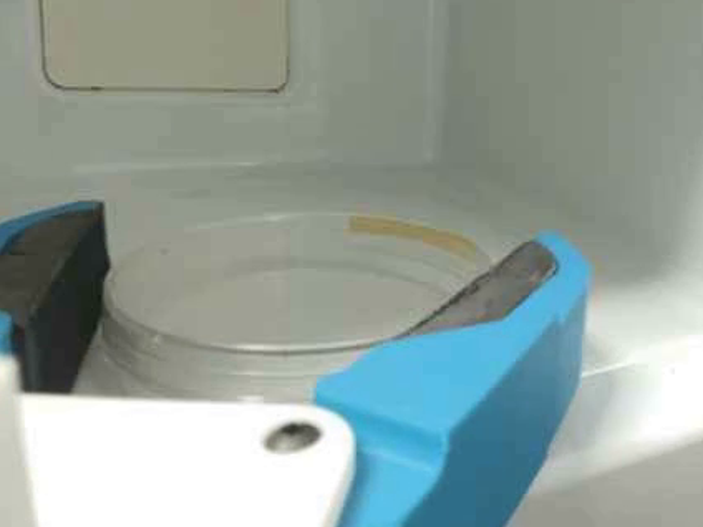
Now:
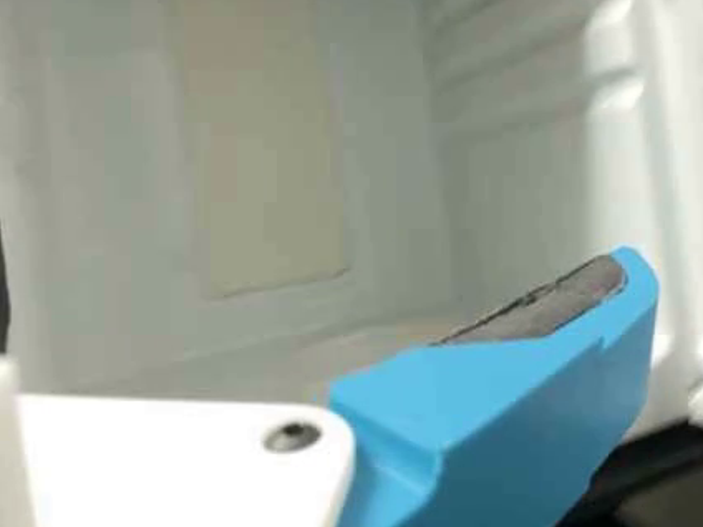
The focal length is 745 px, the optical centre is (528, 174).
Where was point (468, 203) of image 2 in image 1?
[490, 17]
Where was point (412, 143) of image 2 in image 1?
out of view
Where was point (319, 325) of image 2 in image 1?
[230, 162]
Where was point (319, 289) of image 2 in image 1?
[235, 108]
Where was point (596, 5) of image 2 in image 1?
out of view
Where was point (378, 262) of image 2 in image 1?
[335, 82]
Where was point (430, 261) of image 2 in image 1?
[414, 93]
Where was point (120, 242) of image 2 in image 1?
out of view
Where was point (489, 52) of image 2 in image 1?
out of view
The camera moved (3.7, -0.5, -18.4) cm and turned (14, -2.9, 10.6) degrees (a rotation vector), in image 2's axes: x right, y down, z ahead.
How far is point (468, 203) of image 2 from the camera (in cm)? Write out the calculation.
In image 1: (490, 17)
Lens distortion: small
Without the rotation = (490, 17) rotated by (-14, 2.9, -10.6) degrees = (517, 206)
Disparity in x = 517 − 468 = 49 px
Pixels from centre = 517 − 528 = -11 px
Depth = (focal length × move right − pixels from centre × move ahead) ÷ disparity = (745 × 3.7 − (-11) × (-18.4)) ÷ 49 = (2756.5 − 202.4) ÷ 49 = 2554.1 ÷ 49 = 52.1 cm
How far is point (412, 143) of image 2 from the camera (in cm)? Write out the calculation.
In image 1: out of view, so can't triangulate
Depth by eye ≈ 53.7 cm
